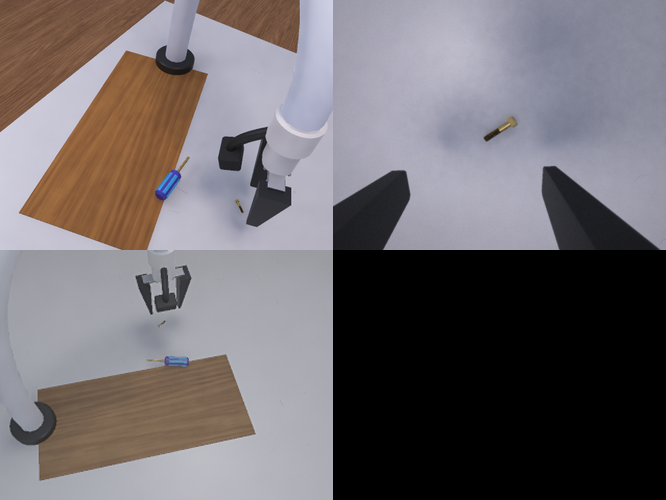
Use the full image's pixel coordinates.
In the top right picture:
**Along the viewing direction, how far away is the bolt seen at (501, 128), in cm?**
The camera is 12 cm from the bolt seen at (501, 128).

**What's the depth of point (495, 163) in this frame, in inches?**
Approximately 5 in.

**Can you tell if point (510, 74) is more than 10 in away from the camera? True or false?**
false

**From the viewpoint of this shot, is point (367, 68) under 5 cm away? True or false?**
false

